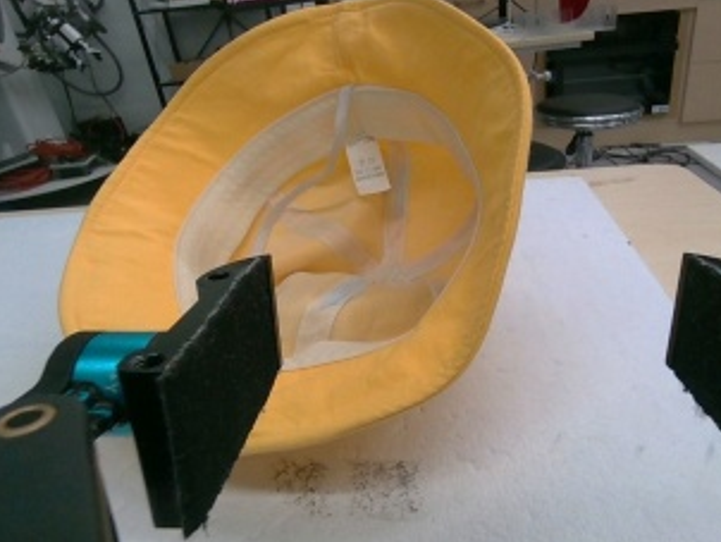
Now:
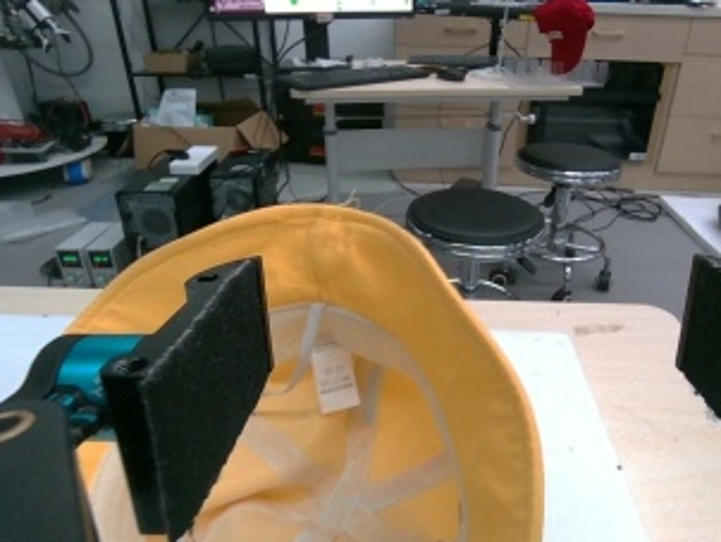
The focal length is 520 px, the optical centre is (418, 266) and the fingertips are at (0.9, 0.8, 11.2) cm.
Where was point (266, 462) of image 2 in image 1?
[316, 237]
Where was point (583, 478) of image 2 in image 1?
[597, 250]
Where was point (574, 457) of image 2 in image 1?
[588, 240]
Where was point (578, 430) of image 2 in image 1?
[593, 226]
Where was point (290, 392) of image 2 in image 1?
[329, 188]
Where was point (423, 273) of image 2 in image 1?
[443, 21]
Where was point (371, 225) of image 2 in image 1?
[387, 2]
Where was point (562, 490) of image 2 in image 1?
[578, 257]
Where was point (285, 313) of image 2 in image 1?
[320, 104]
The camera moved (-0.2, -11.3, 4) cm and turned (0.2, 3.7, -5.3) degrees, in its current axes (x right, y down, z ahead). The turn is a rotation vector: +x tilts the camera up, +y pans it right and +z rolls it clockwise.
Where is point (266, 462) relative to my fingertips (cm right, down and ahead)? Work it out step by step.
Same point in image 1: (316, 237)
Lens distortion: small
Corrected for the turn = (316, 237) rotated by (-0.2, -3.7, 5.3) degrees = (284, 227)
Shift in y = 227 - 462 = -235 px
Pixels from centre = 227 - 266 = -39 px
Depth = (focal length · move down - pixels from centre · move ahead) / shift = (520 · (-11.3) - (-39) · 4) / (-235) = (-5876 - (-156)) / (-235) = -5720 / (-235) = 24.3 cm
Right of the camera = (x - centre x) · depth / focal length = (266 - 418) · 24.3 / 520 = -7.1 cm
Down from the camera = (y - centre y) · depth / focal length = (462 - 266) · 24.3 / 520 = 9.2 cm
Offset = (right, down, depth) - fingertips = (-7.1, 9.2, 24.3) - (0.9, 0.8, 11.2) = (-8.0, 8.4, 13.1) cm
Between the fingers? no
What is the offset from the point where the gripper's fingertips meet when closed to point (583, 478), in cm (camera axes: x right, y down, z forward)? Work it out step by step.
Same point in image 1: (597, 250)
Lens distortion: small
Corrected for the turn = (597, 250) rotated by (-0.2, -3.7, 5.3) degrees = (561, 267)
Shift in y = 267 - 478 = -211 px
Pixels from centre = 267 - 266 = 1 px
Depth = (focal length · move down - pixels from centre · move ahead) / shift = (520 · (-11.3) - 1 · 4) / (-211) = (-5876 - 4) / (-211) = -5880 / (-211) = 27.9 cm
Right of the camera = (x - centre x) · depth / focal length = (583 - 418) · 27.9 / 520 = 8.9 cm
Down from the camera = (y - centre y) · depth / focal length = (478 - 266) · 27.9 / 520 = 11.4 cm
Offset = (right, down, depth) - fingertips = (8.9, 11.4, 27.9) - (0.9, 0.8, 11.2) = (8.0, 10.6, 16.7) cm
Between the fingers? no
